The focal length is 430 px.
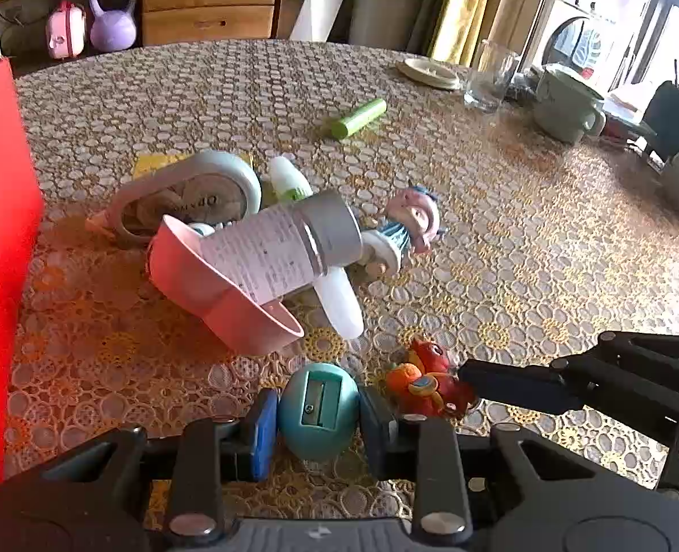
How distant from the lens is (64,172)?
0.257m

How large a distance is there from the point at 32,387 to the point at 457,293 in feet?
0.756

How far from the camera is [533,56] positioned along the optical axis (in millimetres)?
1595

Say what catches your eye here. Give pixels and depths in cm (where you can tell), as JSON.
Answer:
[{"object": "round patterned table", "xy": [521, 235], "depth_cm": 30.1}, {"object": "pink bowl", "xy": [214, 287], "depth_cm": 15.4}, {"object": "sideboard", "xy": [207, 1], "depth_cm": 126.1}, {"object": "grey-capped bottle", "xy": [282, 250], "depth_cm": 17.5}, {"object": "glass", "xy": [487, 76]}, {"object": "teal egg-shaped pencil sharpener", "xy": [319, 408], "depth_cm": 13.5}]

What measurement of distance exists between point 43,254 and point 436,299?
0.229m

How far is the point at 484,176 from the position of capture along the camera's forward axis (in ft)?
1.152

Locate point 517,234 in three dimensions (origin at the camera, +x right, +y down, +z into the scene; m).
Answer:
(0.134, -0.032, 0.300)

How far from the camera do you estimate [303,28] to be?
1.521m

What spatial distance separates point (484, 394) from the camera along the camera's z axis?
175 mm

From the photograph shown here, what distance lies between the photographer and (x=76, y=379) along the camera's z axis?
161mm

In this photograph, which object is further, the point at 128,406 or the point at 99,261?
the point at 99,261

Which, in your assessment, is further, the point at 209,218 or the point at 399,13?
the point at 399,13

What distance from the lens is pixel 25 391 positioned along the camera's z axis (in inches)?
5.89

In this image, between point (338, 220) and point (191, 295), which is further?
point (338, 220)

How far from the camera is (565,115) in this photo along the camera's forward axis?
446mm

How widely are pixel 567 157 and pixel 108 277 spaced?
477mm

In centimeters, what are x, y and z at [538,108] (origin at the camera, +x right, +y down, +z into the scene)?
(25.4, -21.4, 47.1)

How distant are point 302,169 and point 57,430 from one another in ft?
0.760
